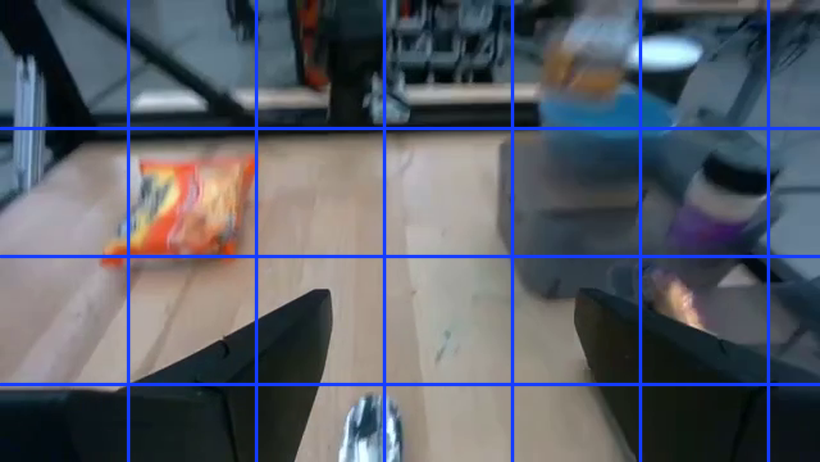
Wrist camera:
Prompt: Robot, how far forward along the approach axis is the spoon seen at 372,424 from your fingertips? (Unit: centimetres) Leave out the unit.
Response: 8.6

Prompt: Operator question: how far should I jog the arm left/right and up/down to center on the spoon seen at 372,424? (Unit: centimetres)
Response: left 3.4, down 12.9

